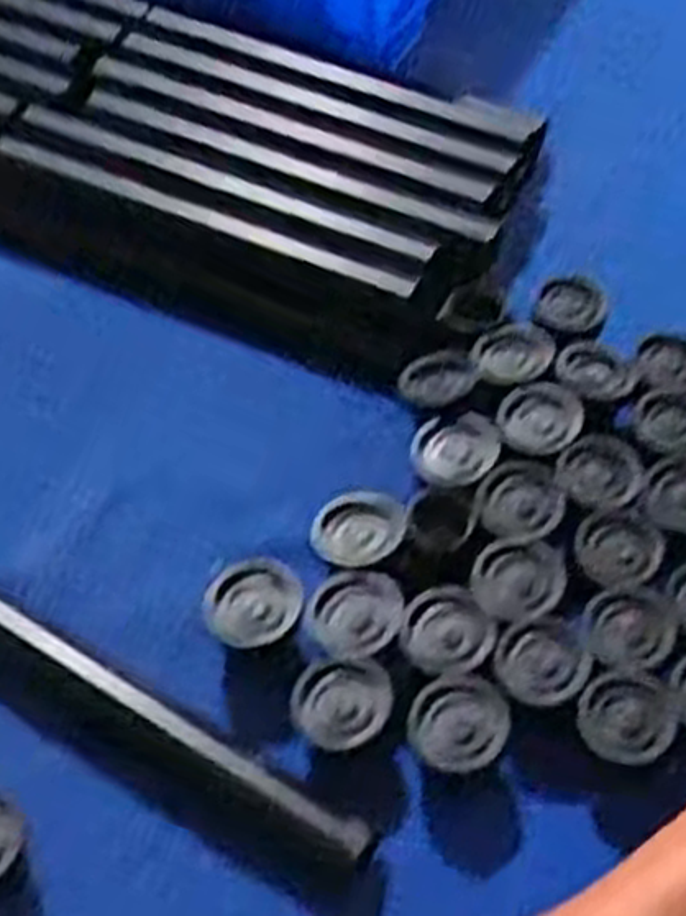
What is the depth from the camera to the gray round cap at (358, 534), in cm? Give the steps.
Opposite edges: (310, 530), (406, 529)
Physical size across the line of sight ≈ 3.8 cm
Apparent size = sqrt((406 - 310)^2 + (530 - 529)^2) = 96 px
Focal length ≈ 1240 px
Distance from the camera = focal length * physical size / apparent size = 1240 * 3.8 / 96 = 49.1 cm
